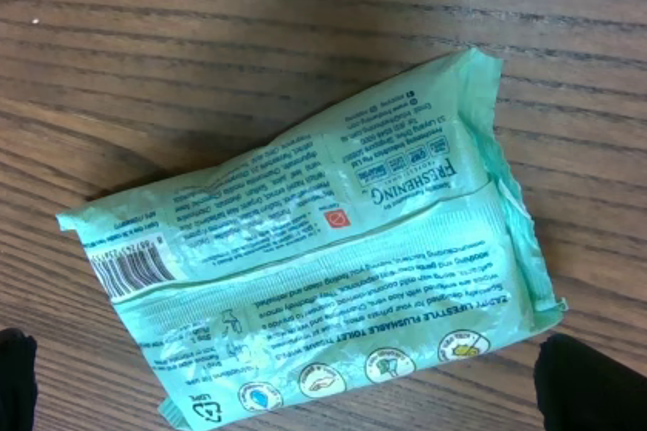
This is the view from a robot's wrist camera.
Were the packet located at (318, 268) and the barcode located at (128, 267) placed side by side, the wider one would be the packet.
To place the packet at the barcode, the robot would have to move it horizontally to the left in the image.
